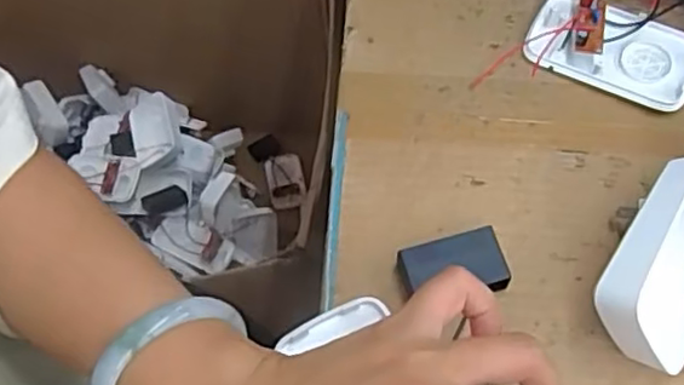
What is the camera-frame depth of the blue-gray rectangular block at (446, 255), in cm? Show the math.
Edge pixels: (399, 283), (504, 256)
True span across the line of sight: about 5.2 cm
Apparent span = sqrt((504 - 399)^2 + (283 - 256)^2) = 108 px
Focal length: about 740 px
Depth = focal length * true span / apparent span = 740 * 5.2 / 108 = 35.6 cm
